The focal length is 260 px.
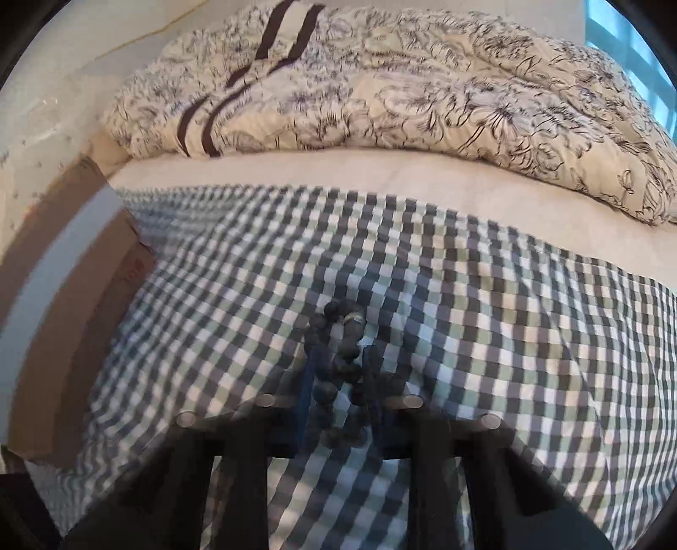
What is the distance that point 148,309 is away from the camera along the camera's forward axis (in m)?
0.199

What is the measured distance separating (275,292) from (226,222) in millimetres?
114

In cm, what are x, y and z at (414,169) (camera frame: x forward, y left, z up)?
(26.6, -8.7, 13.0)

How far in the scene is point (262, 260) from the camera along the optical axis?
0.211 m

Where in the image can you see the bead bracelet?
[338,363]

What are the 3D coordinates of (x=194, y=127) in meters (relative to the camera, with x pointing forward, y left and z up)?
(0.385, 0.280, 0.307)

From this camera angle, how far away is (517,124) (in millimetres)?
203

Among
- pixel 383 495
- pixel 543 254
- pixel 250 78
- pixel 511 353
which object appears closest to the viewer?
pixel 383 495

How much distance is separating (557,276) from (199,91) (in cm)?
75.7

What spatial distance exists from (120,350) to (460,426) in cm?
26.2

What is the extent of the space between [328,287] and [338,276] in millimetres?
11

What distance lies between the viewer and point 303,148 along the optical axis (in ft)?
1.093

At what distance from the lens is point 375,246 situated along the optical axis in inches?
7.94

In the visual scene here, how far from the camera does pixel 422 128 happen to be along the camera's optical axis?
0.251m

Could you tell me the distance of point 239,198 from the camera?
0.270m

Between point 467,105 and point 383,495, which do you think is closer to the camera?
point 383,495

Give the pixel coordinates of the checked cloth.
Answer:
(486, 317)

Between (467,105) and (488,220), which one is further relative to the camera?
(467,105)

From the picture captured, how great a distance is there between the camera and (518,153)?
21.9 centimetres
